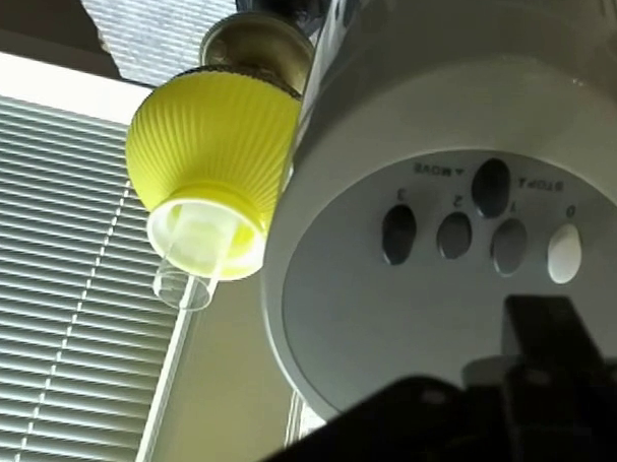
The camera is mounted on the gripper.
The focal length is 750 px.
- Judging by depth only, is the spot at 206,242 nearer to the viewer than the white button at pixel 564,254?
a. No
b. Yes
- a. No
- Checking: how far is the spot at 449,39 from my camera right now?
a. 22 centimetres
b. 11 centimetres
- a. 22 centimetres
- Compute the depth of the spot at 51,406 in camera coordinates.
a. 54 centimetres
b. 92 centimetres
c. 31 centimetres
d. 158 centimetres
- b. 92 centimetres
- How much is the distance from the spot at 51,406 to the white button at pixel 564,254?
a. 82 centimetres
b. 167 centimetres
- a. 82 centimetres
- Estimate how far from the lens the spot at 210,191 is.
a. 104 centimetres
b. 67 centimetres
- b. 67 centimetres
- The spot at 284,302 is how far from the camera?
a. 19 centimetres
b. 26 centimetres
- b. 26 centimetres
